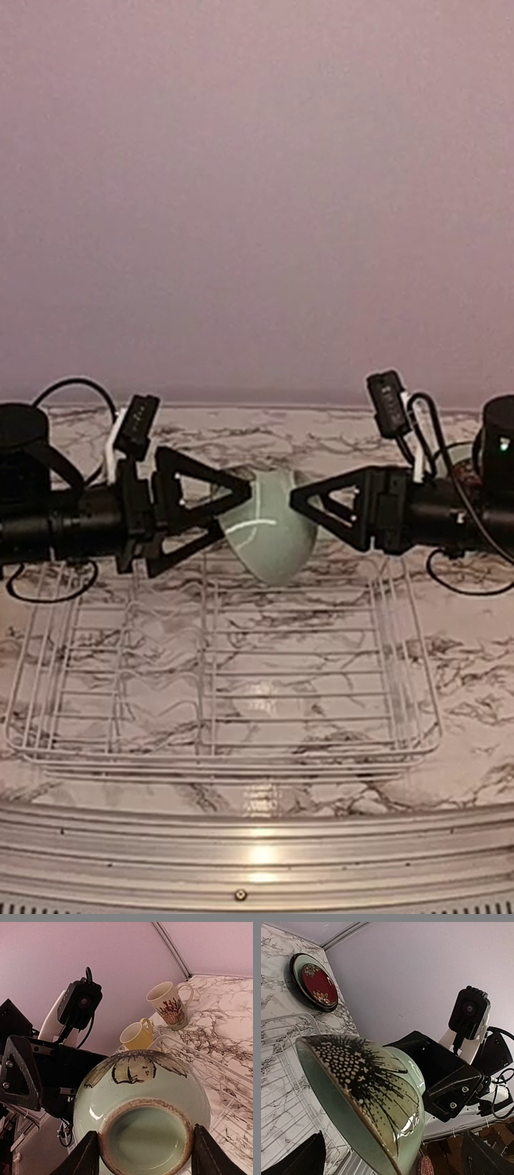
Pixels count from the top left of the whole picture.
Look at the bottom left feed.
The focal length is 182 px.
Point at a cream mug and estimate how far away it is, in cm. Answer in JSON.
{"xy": [169, 1003], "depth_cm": 50.5}
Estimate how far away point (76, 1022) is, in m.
0.190
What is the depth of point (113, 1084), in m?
0.104
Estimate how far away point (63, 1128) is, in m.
0.578
